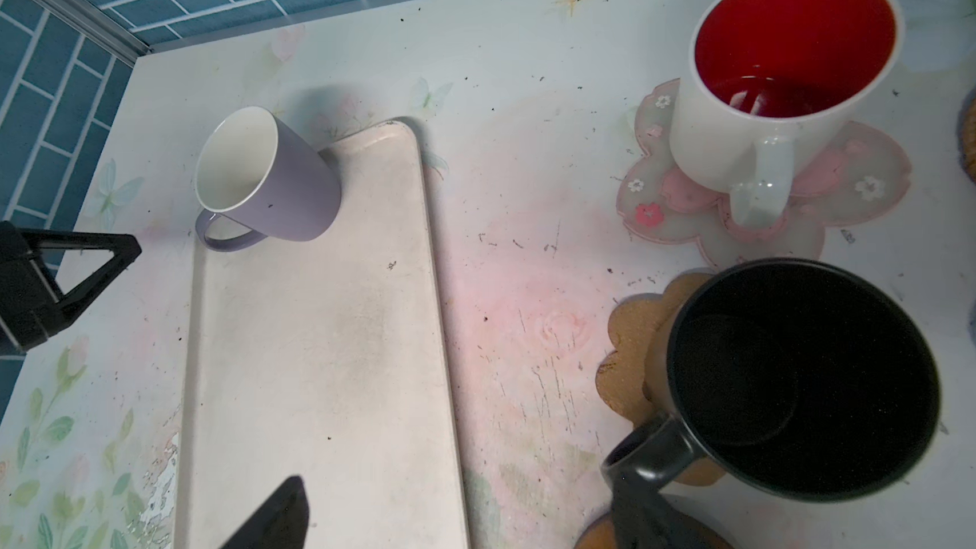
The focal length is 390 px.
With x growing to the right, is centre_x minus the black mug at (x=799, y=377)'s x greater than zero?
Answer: no
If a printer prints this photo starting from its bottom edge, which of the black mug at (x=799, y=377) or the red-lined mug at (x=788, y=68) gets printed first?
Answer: the black mug
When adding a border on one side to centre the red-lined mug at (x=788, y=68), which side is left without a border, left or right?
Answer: left
